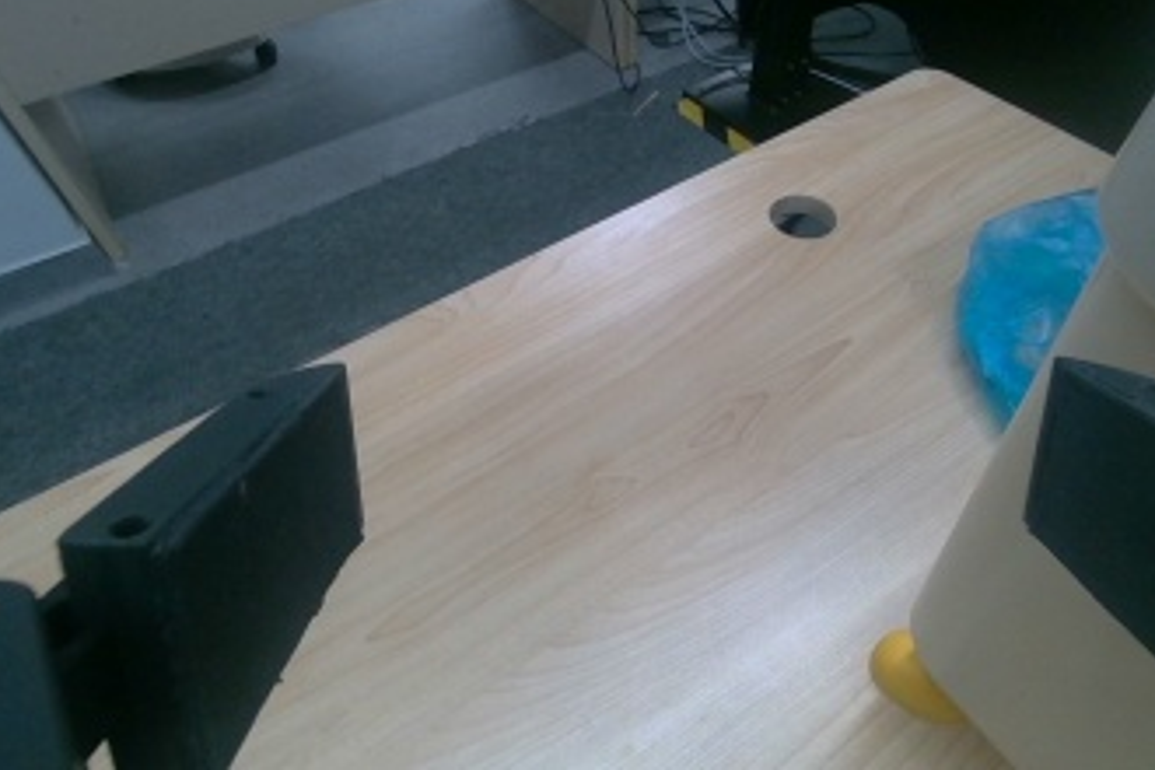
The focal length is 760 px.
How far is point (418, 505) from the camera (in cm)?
40.9
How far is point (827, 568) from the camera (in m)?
0.384
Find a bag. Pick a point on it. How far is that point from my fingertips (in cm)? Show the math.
Where the fingertips would meet: at (675, 399), depth ~ 11.4 cm
Bag: at (1030, 288), depth ~ 44.0 cm
Ahead = object depth - fingertip depth = 44.0 - 11.4 = 32.6 cm
Right of the fingertips ~ 23.4 cm
Down from the fingertips ~ -4.3 cm
Total distance = sqrt(ahead**2 + right**2 + down**2) = sqrt(32.6**2 + 23.4**2 + (-4.3)**2) = 40.4 cm
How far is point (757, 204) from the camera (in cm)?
56.8
